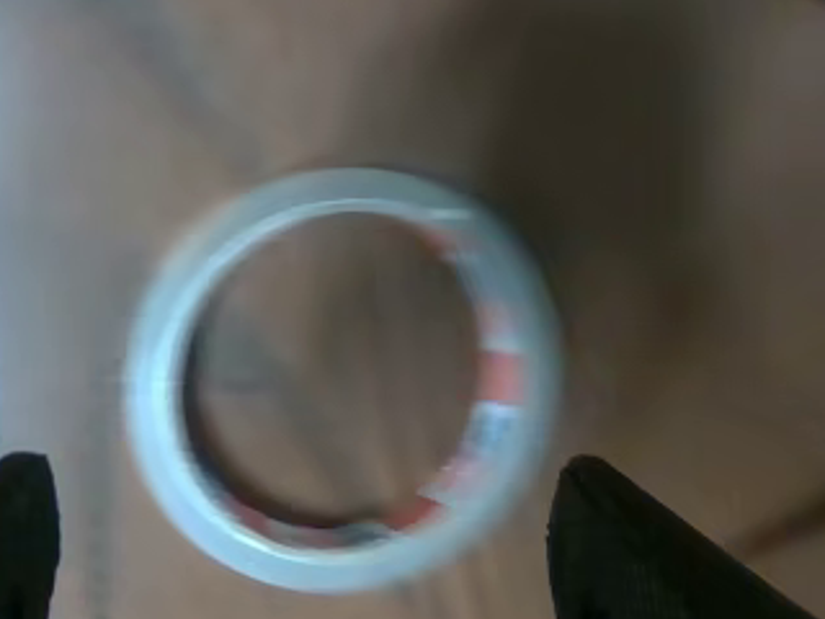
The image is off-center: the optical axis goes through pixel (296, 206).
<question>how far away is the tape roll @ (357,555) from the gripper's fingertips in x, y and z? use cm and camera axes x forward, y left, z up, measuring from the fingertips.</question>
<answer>9.2, -1.4, -4.5</answer>
